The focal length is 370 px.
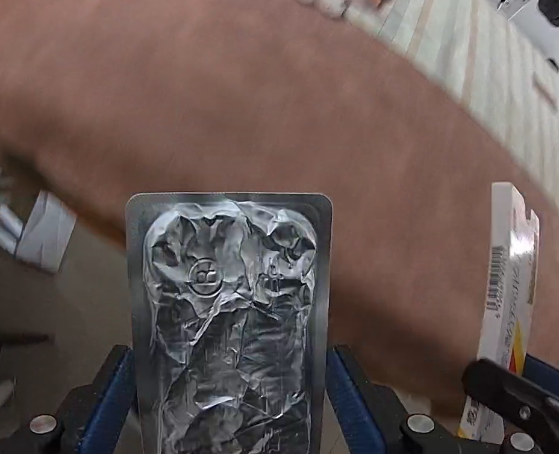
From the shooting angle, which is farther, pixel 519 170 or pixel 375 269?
pixel 519 170

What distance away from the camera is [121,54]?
0.272 m

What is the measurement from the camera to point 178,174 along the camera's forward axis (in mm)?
258

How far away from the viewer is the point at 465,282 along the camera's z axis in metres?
0.329

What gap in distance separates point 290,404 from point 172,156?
0.656 ft

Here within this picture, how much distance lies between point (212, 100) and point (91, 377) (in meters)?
0.781

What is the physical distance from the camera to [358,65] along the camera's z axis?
1.165 feet

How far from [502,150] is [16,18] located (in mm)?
559

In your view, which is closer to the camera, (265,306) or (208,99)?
(265,306)

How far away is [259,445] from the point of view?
0.353ft

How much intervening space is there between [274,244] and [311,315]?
0.091 ft

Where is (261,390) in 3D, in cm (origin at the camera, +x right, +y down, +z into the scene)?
(-0.5, 5.2, 11.2)

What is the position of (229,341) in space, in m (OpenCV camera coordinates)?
(-0.015, 0.036, 0.113)

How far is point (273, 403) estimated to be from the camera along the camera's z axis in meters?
0.112

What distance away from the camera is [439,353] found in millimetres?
310

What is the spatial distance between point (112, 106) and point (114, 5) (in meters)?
0.128

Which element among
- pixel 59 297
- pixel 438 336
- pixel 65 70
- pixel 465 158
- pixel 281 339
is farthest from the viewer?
pixel 59 297

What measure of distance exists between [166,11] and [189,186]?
0.186 m

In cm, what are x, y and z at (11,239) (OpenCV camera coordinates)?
(-62.9, 2.0, 72.4)

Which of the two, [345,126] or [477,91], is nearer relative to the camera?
[345,126]

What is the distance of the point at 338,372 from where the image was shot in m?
0.102

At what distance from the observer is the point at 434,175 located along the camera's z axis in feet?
1.136

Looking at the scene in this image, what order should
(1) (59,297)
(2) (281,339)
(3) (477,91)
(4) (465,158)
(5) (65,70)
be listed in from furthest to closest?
(1) (59,297), (3) (477,91), (4) (465,158), (5) (65,70), (2) (281,339)
